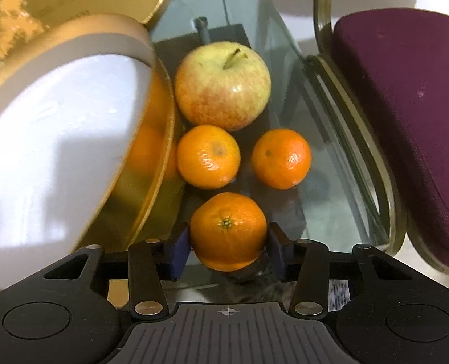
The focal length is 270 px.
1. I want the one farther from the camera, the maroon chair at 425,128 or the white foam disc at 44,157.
white foam disc
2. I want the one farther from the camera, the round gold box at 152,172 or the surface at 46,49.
surface at 46,49
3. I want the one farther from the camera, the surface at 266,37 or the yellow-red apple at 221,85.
surface at 266,37
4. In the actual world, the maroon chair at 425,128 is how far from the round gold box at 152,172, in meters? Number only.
0.250
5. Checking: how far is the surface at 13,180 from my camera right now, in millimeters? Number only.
244
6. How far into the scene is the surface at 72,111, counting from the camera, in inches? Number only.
10.6
